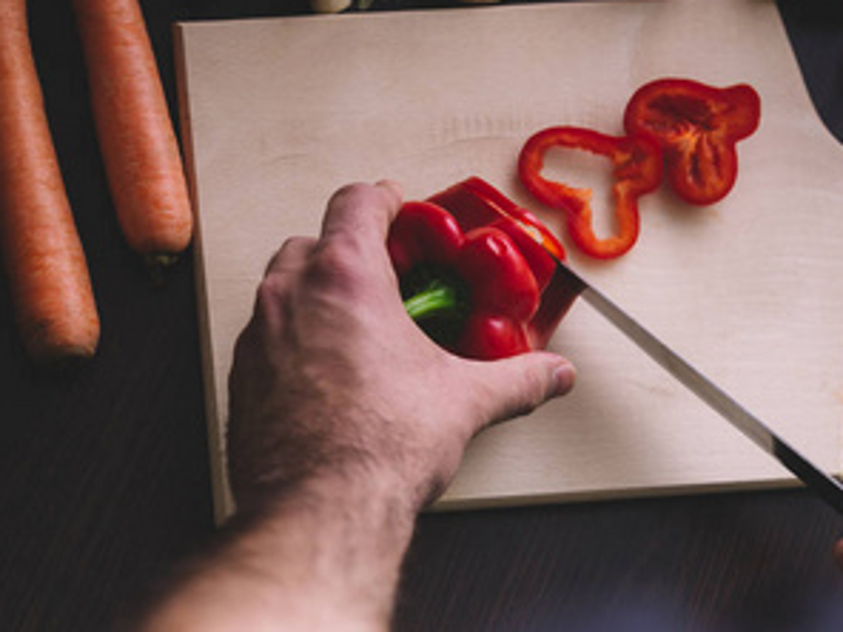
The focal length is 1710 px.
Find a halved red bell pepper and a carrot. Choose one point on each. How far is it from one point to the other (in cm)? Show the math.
Halved red bell pepper: at (479, 271), depth ≈ 69.1 cm
Carrot: at (118, 69), depth ≈ 75.1 cm
Offset in the image plane ≈ 18.1 cm
Depth offset = 75.1 - 69.1 = 6.0 cm
Total distance = sqrt(offset in the image plane^2 + depth offset^2) = sqrt(18.1^2 + 6.0^2) = 19.1 cm
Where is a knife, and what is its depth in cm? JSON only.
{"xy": [761, 434], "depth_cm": 70.6}
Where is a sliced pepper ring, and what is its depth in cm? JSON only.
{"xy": [579, 200], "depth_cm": 75.1}
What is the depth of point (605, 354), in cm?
73.9
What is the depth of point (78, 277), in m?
0.73
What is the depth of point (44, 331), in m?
0.72
